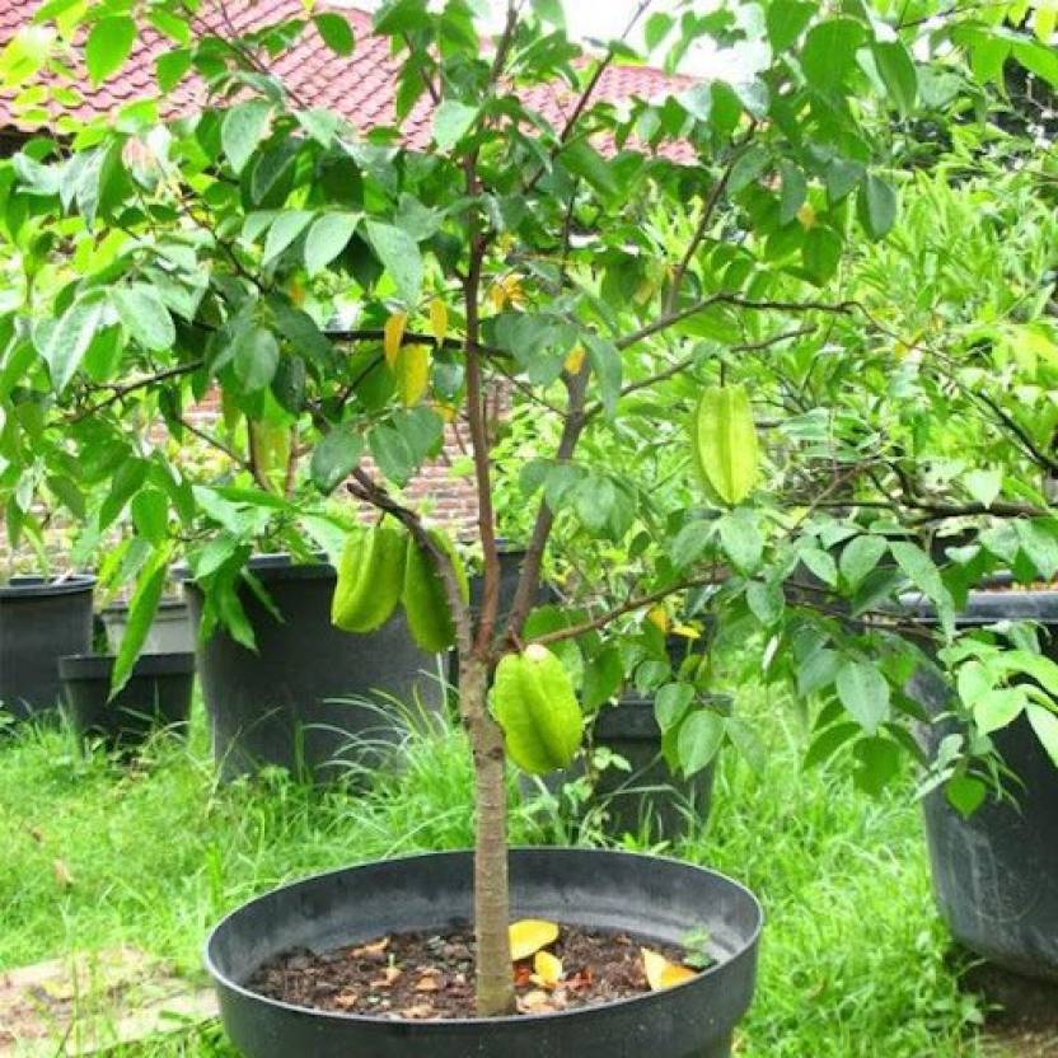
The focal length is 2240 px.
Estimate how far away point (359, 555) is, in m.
2.175
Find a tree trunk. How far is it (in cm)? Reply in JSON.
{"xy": [487, 847], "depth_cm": 216.2}
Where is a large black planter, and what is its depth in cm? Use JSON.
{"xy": [308, 680], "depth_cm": 409.9}
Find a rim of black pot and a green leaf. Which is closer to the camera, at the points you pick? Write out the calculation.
Rim of black pot: pixel (505, 1017), depth: about 200.2 cm
Green leaf: pixel (140, 619), depth: about 222.9 cm
Compare the depths: 200.2 < 222.9
Answer: rim of black pot
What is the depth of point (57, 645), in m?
5.519
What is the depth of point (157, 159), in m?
1.875
